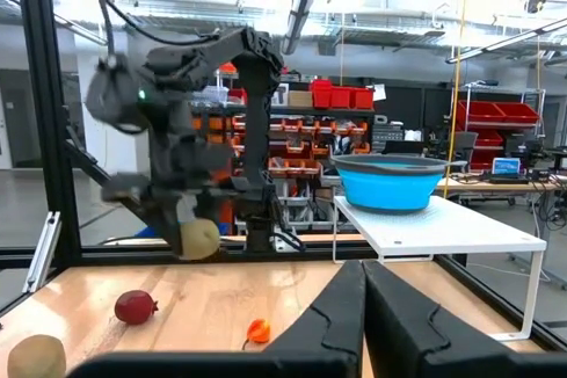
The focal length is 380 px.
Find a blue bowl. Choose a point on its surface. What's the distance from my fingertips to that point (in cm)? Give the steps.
Where the fingertips would meet: at (359, 275), depth ≈ 10.9 cm
Blue bowl: at (389, 181), depth ≈ 55.5 cm
Forward = object depth - fingertip depth = 55.5 - 10.9 = 44.6 cm
Right of the fingertips ≈ 8.7 cm
Down from the fingertips ≈ -6.2 cm
Straight-line distance = √(forward² + right² + down²) = √(44.6² + 8.7² + (-6.2)²) = 45.9 cm
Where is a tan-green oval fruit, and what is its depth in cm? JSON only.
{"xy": [36, 360], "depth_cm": 36.8}
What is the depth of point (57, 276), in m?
0.658
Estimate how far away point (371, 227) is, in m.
0.515
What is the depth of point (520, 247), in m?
0.465
